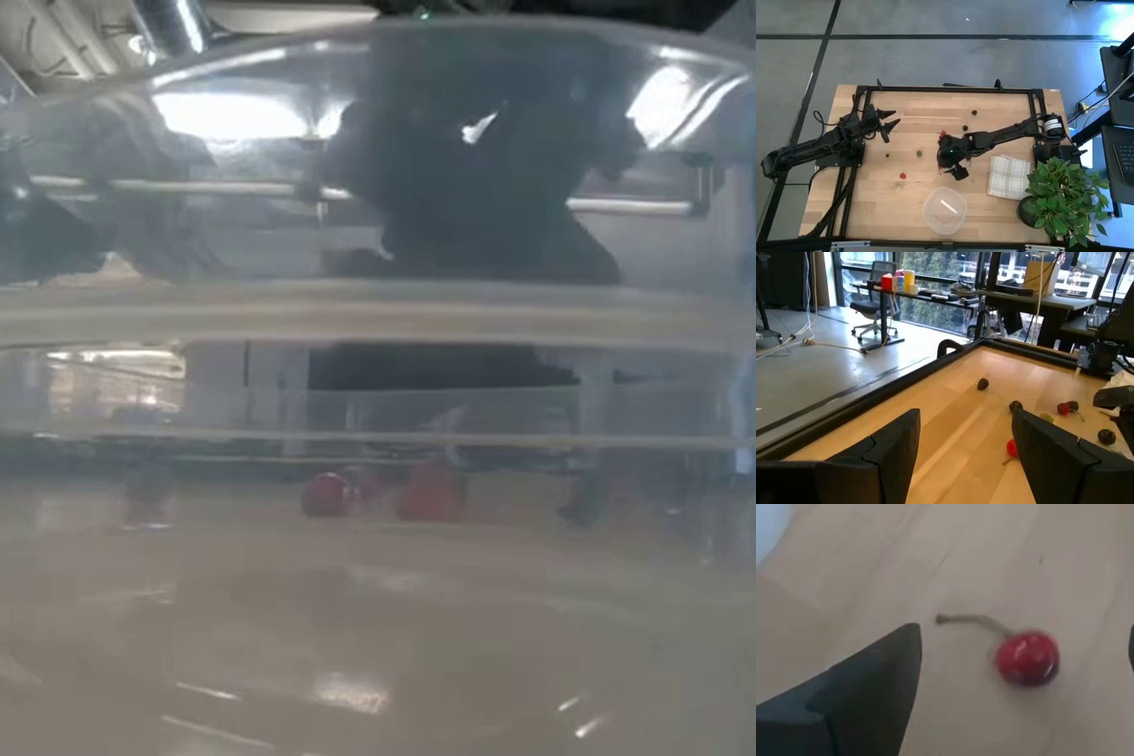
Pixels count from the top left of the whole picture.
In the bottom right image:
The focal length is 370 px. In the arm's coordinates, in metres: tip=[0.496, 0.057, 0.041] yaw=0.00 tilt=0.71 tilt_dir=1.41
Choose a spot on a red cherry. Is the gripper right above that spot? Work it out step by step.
Red cherry: at (1027, 659)
Where the gripper would land: (998, 666)
Gap right in the picture ≈ 0.010 m
Gap up in the picture ≈ 0.003 m
Picture right, in the arm's axes = (cos(yaw), sin(yaw)) = (cos(0.00), sin(0.00)) = (1.000, 0.000)
Picture up, in the arm's axes = (-sin(yaw), cos(yaw)) = (0.000, 1.000)
Move = gap right × picture right + gap up × picture up = 0.010 × (1.000, 0.000) + 0.003 × (0.000, 1.000) = (0.010, 0.003) m
Target = tip + move = (0.496, 0.057) + (0.010, 0.003) = (0.506, 0.060) m
Length of the move = √(0.010² + 0.003²) = 0.010 m
Lined up (within 0.02 m)? 0.010 < 0.02, so yes
